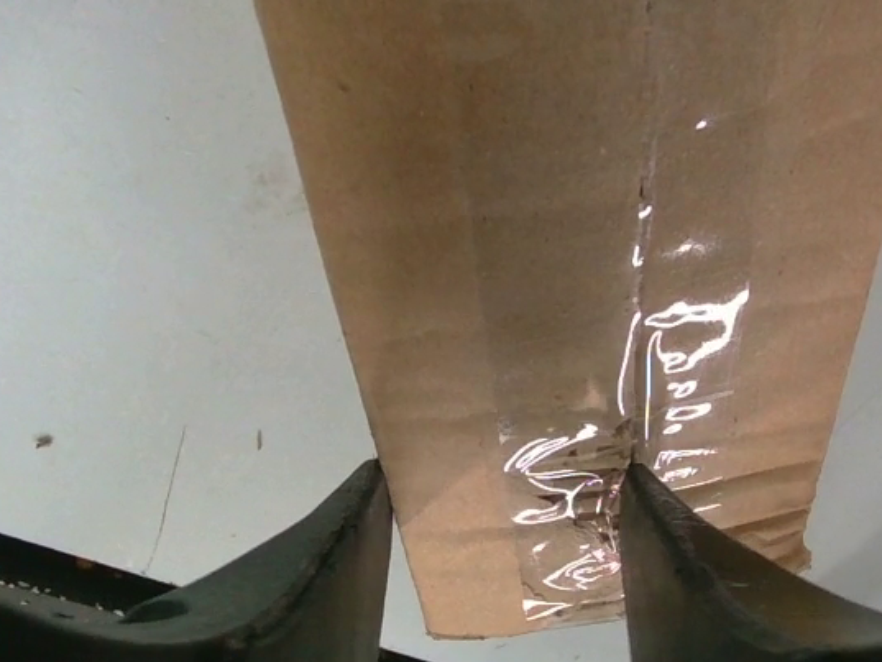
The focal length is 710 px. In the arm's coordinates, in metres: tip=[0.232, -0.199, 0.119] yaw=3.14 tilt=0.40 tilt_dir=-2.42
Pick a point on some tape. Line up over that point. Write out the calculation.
Tape: pixel (567, 500)
Spot straight below the gripper: (507, 479)
Error right in the image ≈ 0.011 m
Error up in the image ≈ -0.003 m
Image right, in the arm's axes = (cos(yaw), sin(yaw)) = (cos(3.14), sin(3.14)) = (-1.000, 0.002)
Image up, in the arm's axes = (-sin(yaw), cos(yaw)) = (-0.002, -1.000)
Move = error right · image right + error up · image up = 0.011 · (-1.000, 0.002) + (-0.003) · (-0.002, -1.000) = (-0.011, 0.003) m
New position = tip + move = (0.232, -0.199) + (-0.011, 0.003) = (0.221, -0.196) m
Distance to move = √((-0.011)² + 0.003²) = 0.011 m
Lined up before moving (within 0.02 m)? 0.011 < 0.02, so yes
